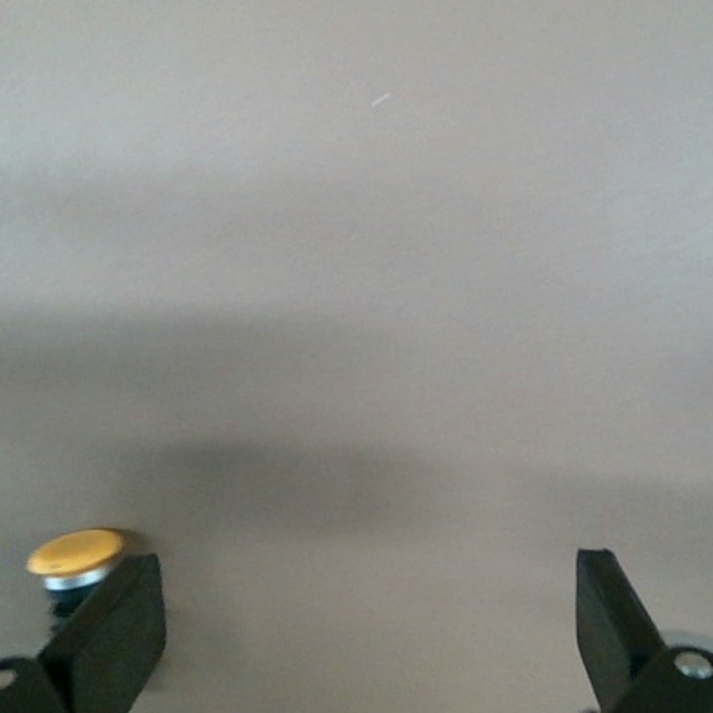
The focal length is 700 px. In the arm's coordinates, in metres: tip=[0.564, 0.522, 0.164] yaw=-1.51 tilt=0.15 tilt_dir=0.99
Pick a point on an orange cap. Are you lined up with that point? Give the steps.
Orange cap: at (75, 554)
Where the gripper would land: (433, 424)
Gap right in the image ≈ -0.169 m
Gap up in the image ≈ -0.061 m
Image right, in the arm's axes = (cos(yaw), sin(yaw)) = (cos(-1.51), sin(-1.51)) = (0.061, -0.998)
Image up, in the arm's axes = (-sin(yaw), cos(yaw)) = (0.998, 0.061)
Move = gap right * image right + gap up * image up = -0.169 * (0.061, -0.998) + (-0.061) * (0.998, 0.061) = (-0.071, 0.165) m
Target = tip + move = (0.564, 0.522) + (-0.071, 0.165) = (0.493, 0.687) m
Distance to move = sqrt((-0.071)^2 + 0.165^2) = 0.180 m
Lined up (within 0.02 m)? 0.180 >= 0.02, so no
